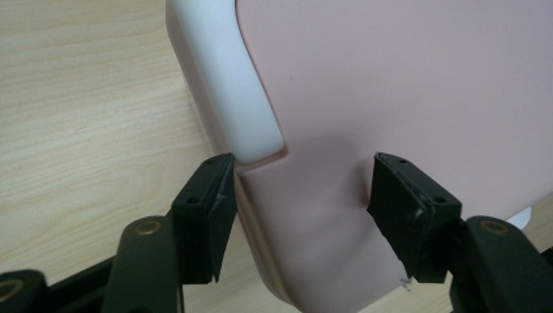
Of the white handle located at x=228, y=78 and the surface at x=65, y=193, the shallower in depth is the white handle located at x=228, y=78.
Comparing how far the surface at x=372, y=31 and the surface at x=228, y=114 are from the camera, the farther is the surface at x=372, y=31.
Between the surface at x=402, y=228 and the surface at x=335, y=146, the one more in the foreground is the surface at x=402, y=228.
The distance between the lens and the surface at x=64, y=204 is 8.3 inches.
